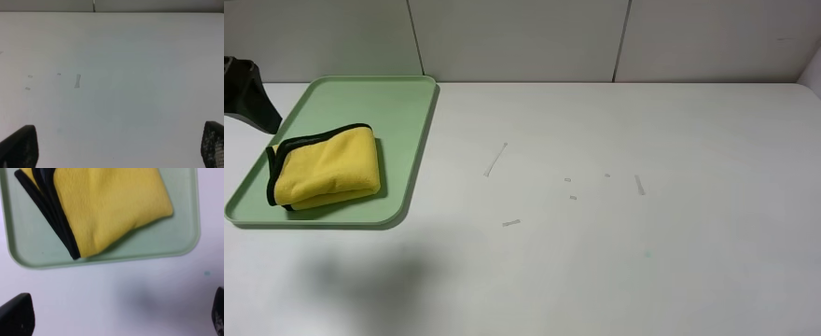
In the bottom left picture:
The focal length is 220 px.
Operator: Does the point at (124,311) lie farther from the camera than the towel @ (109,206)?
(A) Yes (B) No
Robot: A
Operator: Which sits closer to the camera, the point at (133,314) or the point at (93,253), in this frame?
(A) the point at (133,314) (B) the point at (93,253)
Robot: B
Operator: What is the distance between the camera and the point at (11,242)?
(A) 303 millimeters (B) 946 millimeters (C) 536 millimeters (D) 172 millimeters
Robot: A
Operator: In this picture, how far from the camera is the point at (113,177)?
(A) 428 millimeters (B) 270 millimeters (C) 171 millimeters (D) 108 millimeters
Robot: B
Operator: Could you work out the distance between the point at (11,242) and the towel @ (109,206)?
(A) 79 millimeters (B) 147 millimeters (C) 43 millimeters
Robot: B
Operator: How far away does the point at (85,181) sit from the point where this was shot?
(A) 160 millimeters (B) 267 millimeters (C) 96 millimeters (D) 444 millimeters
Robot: B
